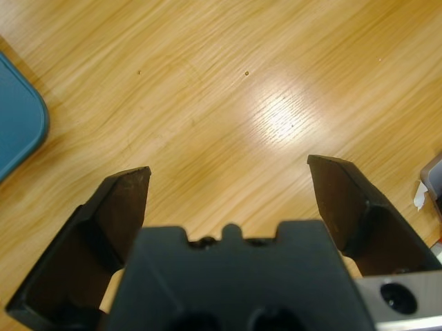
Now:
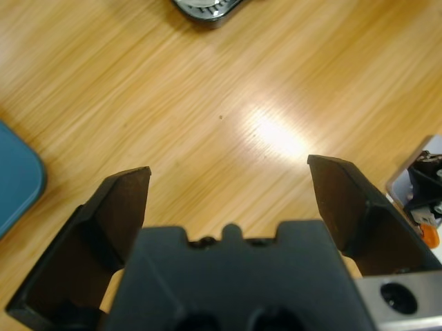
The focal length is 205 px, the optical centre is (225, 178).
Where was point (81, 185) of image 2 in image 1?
[87, 137]
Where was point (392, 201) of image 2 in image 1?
[425, 191]
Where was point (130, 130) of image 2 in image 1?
[143, 79]
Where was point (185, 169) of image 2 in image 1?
[201, 130]
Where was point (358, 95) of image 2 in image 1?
[403, 66]
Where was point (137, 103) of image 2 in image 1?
[153, 48]
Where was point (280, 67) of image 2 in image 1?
[320, 21]
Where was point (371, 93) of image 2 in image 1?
[417, 66]
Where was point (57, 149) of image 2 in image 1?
[63, 93]
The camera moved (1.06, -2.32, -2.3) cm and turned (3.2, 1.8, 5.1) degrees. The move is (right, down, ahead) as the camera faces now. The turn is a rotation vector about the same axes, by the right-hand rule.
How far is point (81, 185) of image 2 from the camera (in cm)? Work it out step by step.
In image 1: (87, 137)
Lens distortion: small
Corrected for the turn = (87, 137) rotated by (-3.2, -1.8, -5.1) degrees = (76, 161)
Shift in y = 161 - 185 = -24 px
Pixels from centre = 161 - 178 = -17 px
Depth = (focal length * move down - pixels from centre * move ahead) / shift = (205 * (-2.32) - (-17) * (-2.3)) / (-24) = (-475.6 - 39.1) / (-24) = -514.7 / (-24) = 21.4 cm
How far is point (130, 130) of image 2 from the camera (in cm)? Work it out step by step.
In image 1: (143, 79)
Lens distortion: small
Corrected for the turn = (143, 79) rotated by (-3.2, -1.8, -5.1) degrees = (130, 99)
Shift in y = 99 - 130 = -31 px
Pixels from centre = 99 - 178 = -79 px
Depth = (focal length * move down - pixels from centre * move ahead) / shift = (205 * (-2.32) - (-79) * (-2.3)) / (-31) = (-475.6 - 181.7) / (-31) = -657.3 / (-31) = 21.2 cm
